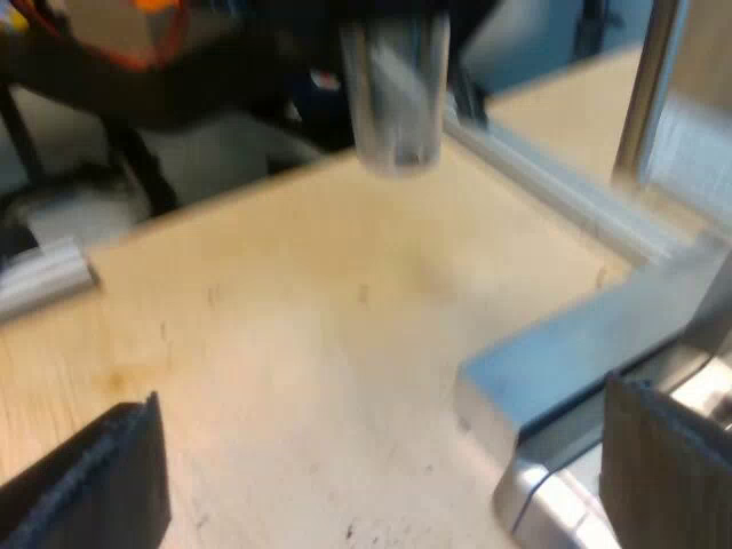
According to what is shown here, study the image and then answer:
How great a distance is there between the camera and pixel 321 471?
39.3 cm

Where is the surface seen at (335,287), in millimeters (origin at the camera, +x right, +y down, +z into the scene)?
(-29, 0, 504)

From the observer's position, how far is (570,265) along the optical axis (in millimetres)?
510

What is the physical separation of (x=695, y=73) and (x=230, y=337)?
350mm

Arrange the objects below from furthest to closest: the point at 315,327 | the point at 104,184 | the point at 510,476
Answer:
the point at 104,184 > the point at 315,327 > the point at 510,476

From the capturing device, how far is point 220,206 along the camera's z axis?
57.9 cm

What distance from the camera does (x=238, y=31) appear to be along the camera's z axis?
1.028m

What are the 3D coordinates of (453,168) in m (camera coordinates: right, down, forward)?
(0.067, -0.103, 0.606)

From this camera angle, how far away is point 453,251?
528 mm

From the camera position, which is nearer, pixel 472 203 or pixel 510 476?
pixel 510 476

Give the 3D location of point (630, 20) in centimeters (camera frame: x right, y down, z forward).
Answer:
(35.4, -37.2, 98.1)

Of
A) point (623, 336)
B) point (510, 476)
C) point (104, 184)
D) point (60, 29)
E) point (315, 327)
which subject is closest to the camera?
point (510, 476)

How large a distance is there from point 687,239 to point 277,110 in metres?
1.753

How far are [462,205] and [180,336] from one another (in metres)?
0.245

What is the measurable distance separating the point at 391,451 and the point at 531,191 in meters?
0.267

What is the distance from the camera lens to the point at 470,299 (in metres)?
0.490

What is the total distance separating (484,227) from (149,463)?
0.469 m

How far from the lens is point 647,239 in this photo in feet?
1.605

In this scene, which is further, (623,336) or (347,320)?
(347,320)

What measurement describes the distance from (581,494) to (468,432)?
99 mm

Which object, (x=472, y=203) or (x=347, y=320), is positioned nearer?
(x=347, y=320)

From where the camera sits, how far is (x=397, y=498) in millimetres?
379

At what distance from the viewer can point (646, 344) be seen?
1.276ft
